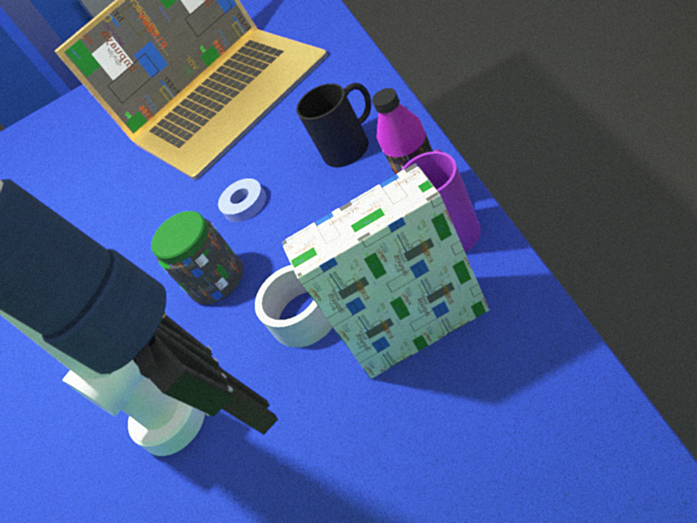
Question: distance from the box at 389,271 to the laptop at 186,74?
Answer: about 0.80 m

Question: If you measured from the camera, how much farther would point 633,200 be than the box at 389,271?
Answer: about 1.13 m

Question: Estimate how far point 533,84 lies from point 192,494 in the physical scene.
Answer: about 1.82 m

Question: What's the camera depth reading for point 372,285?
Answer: about 0.74 m

